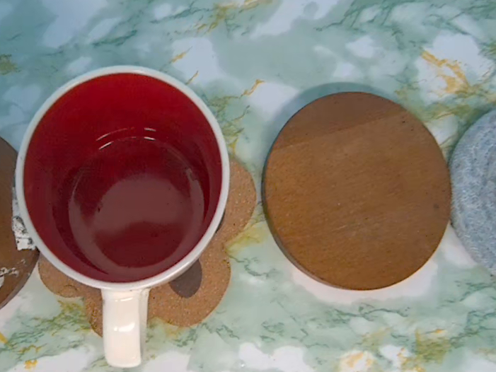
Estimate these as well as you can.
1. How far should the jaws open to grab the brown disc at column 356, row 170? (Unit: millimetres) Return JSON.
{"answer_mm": 110}
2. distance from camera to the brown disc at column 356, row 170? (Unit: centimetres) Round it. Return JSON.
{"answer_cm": 28}
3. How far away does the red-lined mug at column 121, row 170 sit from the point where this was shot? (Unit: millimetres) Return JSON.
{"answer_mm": 269}
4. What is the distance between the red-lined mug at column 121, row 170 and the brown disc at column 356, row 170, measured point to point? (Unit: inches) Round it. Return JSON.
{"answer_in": 5}
